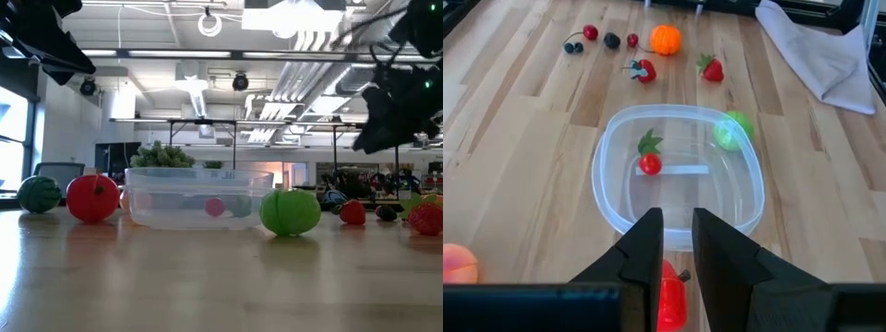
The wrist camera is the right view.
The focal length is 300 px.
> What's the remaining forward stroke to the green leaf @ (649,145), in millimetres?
The forward distance from the fingertips along the approach axis to the green leaf @ (649,145) is 266 millimetres.
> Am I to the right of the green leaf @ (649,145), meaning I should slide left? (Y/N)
Y.
